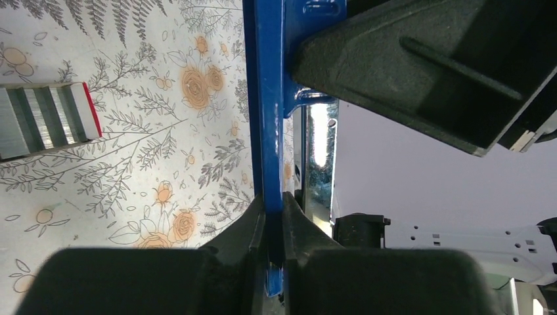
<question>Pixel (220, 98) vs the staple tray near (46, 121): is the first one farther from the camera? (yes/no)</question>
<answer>Yes.</answer>
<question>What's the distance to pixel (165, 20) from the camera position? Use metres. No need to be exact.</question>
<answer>0.27</answer>
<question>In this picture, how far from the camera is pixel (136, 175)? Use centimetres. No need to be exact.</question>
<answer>22</answer>
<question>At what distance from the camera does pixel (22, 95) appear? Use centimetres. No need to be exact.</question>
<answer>15</answer>
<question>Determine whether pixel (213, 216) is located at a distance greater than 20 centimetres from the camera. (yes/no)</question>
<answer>Yes.</answer>
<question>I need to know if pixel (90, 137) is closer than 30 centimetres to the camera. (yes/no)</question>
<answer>Yes.</answer>
